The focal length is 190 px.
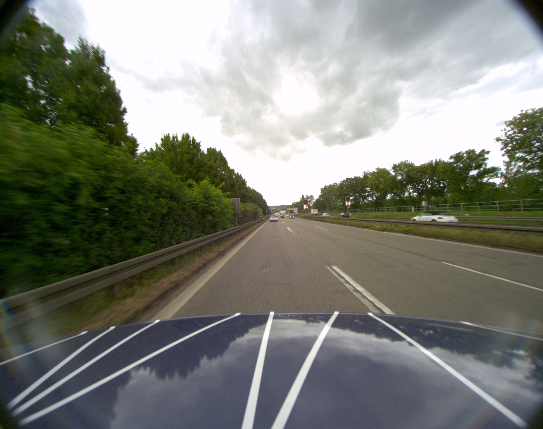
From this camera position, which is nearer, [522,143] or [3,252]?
[3,252]

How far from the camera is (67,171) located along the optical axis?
3307mm

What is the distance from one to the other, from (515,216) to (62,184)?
29.0 meters

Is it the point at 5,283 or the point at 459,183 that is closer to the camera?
the point at 5,283

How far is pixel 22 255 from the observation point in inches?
103

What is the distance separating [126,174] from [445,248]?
11.6 meters

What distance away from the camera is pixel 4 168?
85.5 inches

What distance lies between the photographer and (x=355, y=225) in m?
20.9

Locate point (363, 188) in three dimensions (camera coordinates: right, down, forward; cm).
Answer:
(2911, -892, 6108)

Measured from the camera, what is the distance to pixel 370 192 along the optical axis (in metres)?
62.7

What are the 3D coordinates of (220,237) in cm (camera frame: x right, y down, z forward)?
(-262, 106, 956)

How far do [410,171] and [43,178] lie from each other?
157 feet

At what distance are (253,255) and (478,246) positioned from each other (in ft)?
31.3

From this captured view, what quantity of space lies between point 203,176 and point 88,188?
16654 mm

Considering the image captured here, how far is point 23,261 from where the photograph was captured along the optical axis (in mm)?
2557

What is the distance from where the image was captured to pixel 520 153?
72.7ft

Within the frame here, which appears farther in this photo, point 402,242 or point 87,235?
point 402,242

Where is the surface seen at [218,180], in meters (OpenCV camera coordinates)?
(-8.61, -5.79, 30.23)

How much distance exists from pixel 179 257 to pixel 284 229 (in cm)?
1501

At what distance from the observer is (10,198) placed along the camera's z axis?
2.30m

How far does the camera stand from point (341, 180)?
69.2 m

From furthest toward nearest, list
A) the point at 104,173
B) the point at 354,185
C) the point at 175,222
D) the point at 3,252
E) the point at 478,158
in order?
the point at 354,185
the point at 478,158
the point at 175,222
the point at 104,173
the point at 3,252

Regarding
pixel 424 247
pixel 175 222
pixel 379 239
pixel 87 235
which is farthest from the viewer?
pixel 379 239
